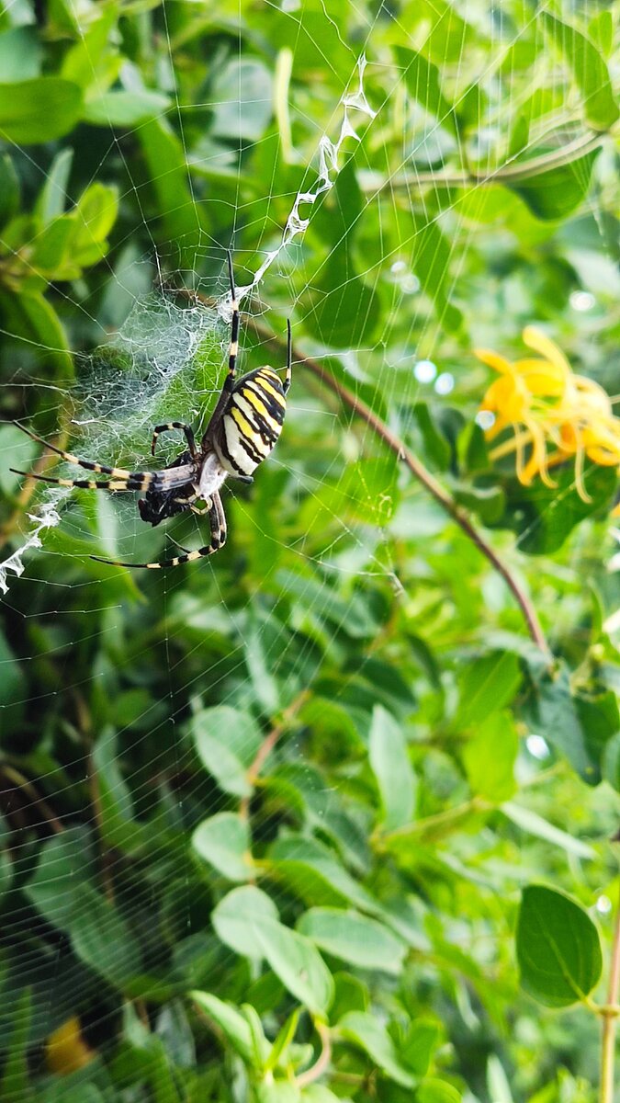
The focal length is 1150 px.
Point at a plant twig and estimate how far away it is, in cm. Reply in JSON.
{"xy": [414, 470], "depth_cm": 15.5}
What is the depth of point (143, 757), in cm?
15.3
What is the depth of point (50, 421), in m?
0.14
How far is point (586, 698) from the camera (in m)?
0.16
